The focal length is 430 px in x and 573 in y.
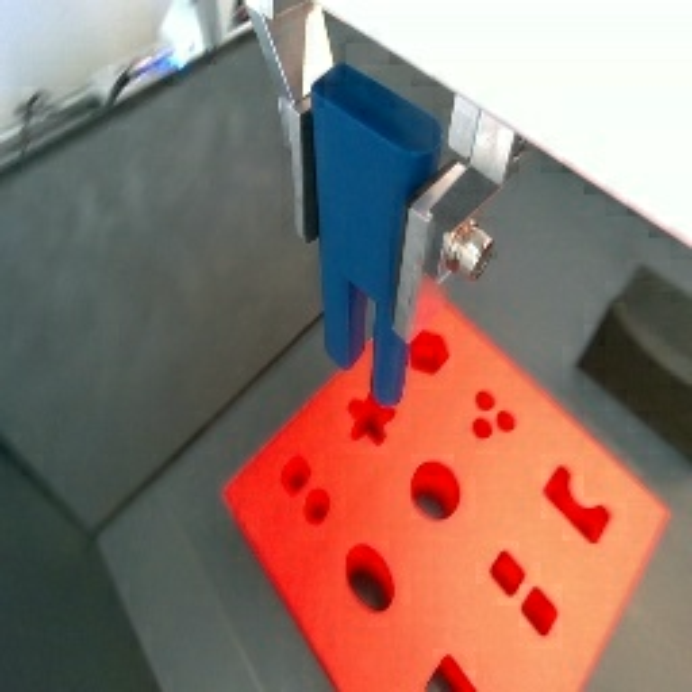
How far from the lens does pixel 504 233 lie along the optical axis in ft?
1.661

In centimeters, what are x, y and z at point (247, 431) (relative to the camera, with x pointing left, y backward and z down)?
(8.5, -39.7, 5.8)

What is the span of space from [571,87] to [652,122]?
12 mm

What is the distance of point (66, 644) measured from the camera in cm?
24.8

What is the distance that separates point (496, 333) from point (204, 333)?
291 mm

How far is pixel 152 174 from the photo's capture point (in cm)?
36.3

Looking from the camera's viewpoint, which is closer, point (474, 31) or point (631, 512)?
point (474, 31)

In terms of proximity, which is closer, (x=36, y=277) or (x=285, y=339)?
(x=36, y=277)

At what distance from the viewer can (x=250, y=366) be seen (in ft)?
1.359

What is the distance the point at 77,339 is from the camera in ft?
1.118

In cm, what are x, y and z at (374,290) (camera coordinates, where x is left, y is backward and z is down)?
(-1.2, -14.2, -1.5)

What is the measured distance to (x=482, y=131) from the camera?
0.309 ft

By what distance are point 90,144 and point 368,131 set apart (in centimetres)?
31.9

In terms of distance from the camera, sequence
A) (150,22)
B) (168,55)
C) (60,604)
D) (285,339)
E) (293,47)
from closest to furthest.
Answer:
1. (293,47)
2. (60,604)
3. (285,339)
4. (168,55)
5. (150,22)

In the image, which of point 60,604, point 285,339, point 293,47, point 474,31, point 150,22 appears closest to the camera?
point 474,31

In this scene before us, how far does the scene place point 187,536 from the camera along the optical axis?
0.353m

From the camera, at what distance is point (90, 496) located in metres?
0.350

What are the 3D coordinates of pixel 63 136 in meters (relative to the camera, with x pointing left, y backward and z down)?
(0.216, -0.330, -0.126)

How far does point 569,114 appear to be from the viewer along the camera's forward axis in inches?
2.68

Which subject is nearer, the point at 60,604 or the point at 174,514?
the point at 60,604

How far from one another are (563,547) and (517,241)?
0.962 ft

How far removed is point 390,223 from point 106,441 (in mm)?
325

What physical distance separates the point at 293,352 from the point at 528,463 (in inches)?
9.12
